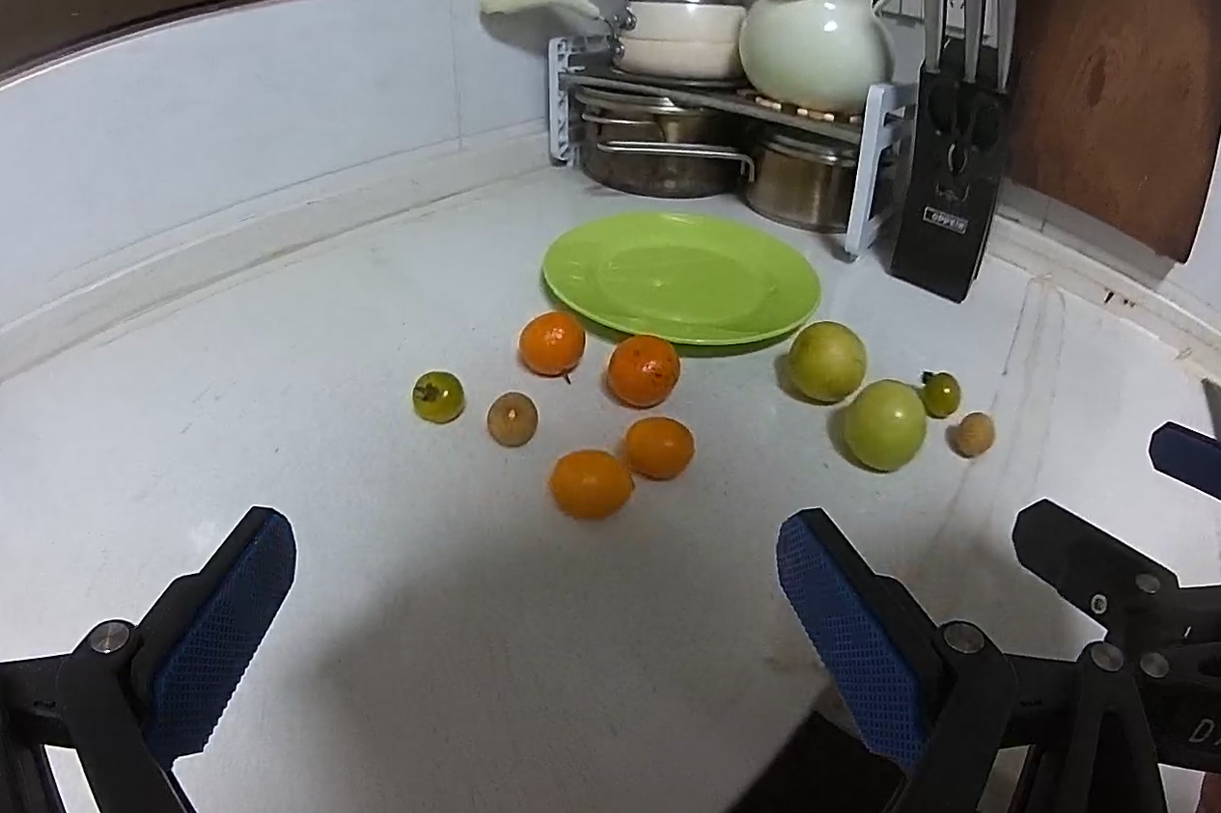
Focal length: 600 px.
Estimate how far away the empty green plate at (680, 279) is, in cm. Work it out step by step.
True size ≈ 21.9 cm
Opposite edges: (542, 262), (822, 295)
Size in the image = √((822 − 542)² + (295 − 262)²) = 282 px
Depth = focal length × true size ÷ size in the image = 600 × 21.9 ÷ 282 = 46.6 cm
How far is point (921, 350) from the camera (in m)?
0.379
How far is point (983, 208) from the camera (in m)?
0.393
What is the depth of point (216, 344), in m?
0.416
